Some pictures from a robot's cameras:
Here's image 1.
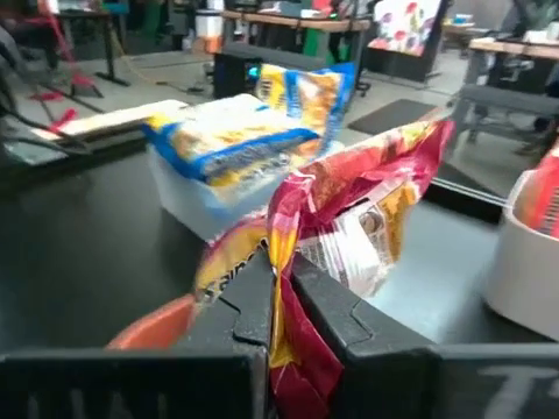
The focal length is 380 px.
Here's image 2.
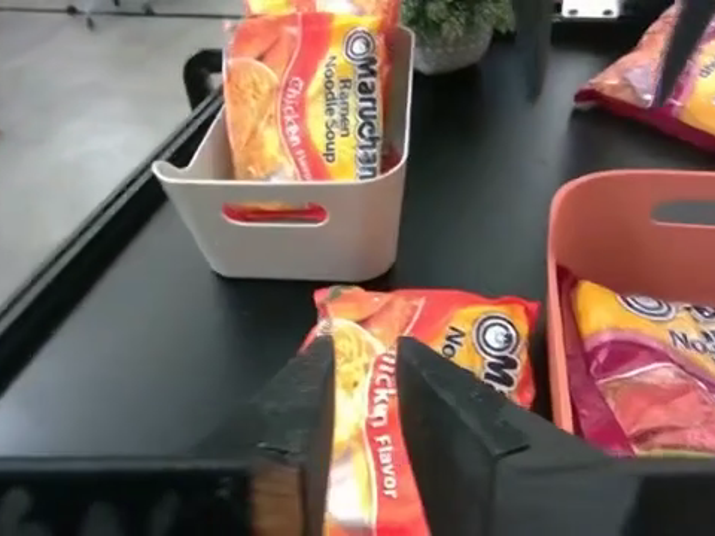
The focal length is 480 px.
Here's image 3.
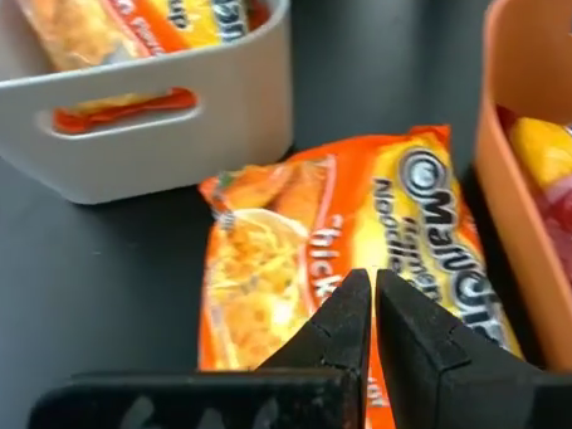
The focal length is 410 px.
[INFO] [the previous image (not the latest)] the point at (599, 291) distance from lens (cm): 22.0
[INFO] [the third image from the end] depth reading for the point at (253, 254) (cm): 10.9
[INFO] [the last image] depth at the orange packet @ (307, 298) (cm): 14.3
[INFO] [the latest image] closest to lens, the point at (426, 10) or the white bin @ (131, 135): white bin @ (131, 135)
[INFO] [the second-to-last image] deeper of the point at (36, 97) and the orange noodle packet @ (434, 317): point at (36, 97)
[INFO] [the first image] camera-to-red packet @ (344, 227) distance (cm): 11.8
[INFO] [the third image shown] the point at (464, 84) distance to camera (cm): 22.4
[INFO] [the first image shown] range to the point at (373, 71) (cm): 488.9
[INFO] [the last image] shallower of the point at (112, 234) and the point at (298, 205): point at (298, 205)
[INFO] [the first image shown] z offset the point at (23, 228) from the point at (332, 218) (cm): 23.3
